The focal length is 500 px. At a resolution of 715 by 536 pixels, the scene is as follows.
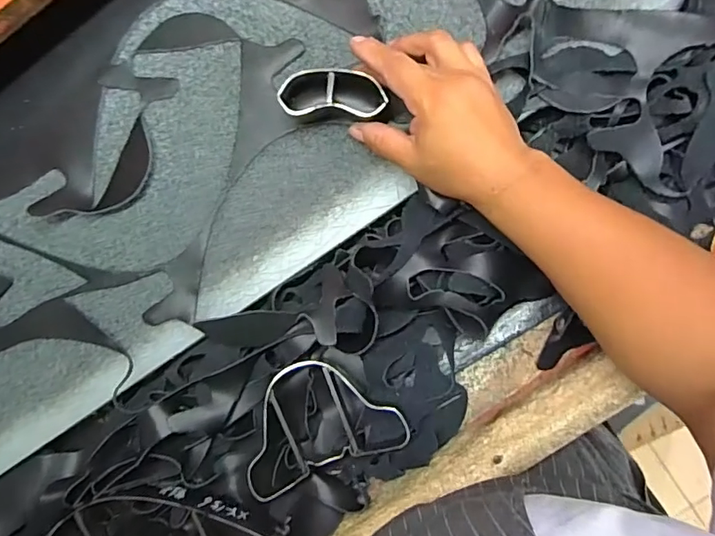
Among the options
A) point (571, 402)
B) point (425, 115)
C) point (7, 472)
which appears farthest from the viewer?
point (7, 472)

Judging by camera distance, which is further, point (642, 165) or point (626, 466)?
point (626, 466)

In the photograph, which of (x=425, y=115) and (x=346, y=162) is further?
(x=346, y=162)

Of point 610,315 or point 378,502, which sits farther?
point 378,502

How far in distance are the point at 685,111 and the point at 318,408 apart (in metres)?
0.369

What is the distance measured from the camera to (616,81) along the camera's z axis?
1.249ft

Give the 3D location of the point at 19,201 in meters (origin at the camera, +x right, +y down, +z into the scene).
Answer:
(-0.281, -0.055, 0.415)

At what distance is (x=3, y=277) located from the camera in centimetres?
41.7

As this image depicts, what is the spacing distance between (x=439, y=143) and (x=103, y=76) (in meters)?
0.279

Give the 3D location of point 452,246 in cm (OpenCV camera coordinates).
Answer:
(7.6, -1.7, 40.2)

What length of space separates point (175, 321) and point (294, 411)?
12.4 cm

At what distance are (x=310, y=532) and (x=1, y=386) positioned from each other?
0.288 metres

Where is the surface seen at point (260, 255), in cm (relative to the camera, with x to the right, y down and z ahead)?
(-7.9, -1.0, 40.9)

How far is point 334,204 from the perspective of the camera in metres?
0.403

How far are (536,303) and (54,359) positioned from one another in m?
0.403

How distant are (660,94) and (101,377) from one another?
497 mm

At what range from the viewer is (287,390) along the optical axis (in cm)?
42.6

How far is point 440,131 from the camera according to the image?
331 mm

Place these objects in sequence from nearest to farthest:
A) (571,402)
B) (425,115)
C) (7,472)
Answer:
(425,115) → (571,402) → (7,472)

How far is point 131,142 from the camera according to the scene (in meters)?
0.408

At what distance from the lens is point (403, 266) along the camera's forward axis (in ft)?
1.301

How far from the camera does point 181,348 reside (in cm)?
42.2

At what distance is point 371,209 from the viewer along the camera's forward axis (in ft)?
1.315
